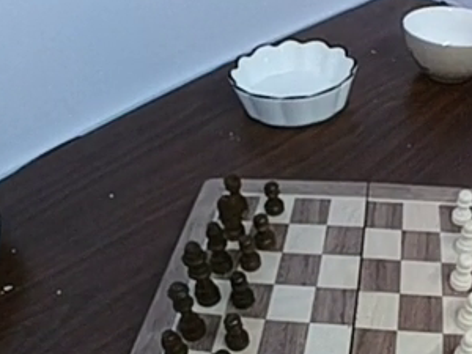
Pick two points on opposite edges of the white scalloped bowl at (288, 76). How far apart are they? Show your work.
Physical span ≈ 13.2 cm
Edge pixels: (232, 84), (351, 84)
Span in pixels = 351 − 232 = 119 px
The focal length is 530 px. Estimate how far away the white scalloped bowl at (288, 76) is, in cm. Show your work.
Distance from the camera = focal length × physical span ÷ span in pixels = 530 × 13.2 ÷ 119 = 58.8 cm
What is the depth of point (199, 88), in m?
0.658
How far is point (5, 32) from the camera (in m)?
0.529
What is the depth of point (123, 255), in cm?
44.7
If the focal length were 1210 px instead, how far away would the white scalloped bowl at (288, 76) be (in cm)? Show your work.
Distance from the camera = focal length × physical span ÷ span in pixels = 1210 × 13.2 ÷ 119 = 134.2 cm
